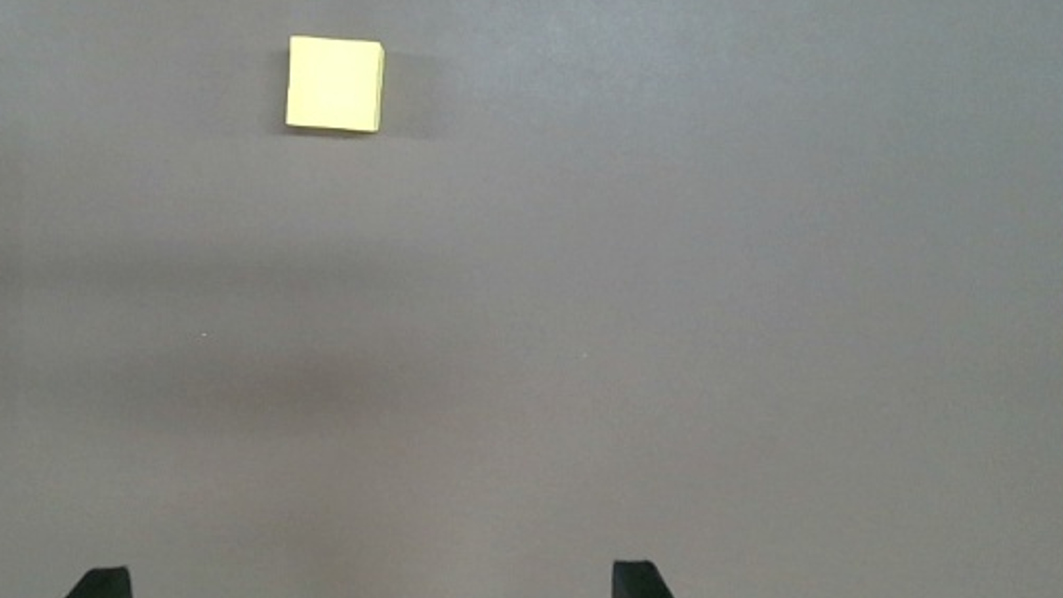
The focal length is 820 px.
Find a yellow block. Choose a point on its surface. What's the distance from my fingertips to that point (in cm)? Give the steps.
Where the fingertips would meet: at (373, 578), depth ≈ 16.4 cm
Yellow block: at (335, 78), depth ≈ 55.9 cm
Forward = object depth − fingertip depth = 55.9 − 16.4 = 39.5 cm
Right of the fingertips ≈ -5.2 cm
Down from the fingertips ≈ -20.0 cm
Distance = √(forward² + right² + down²) = √(39.5² + (-5.2)² + (-20.0)²) = 44.6 cm
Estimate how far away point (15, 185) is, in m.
0.636
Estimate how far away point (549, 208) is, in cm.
63.3
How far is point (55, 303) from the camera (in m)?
0.654
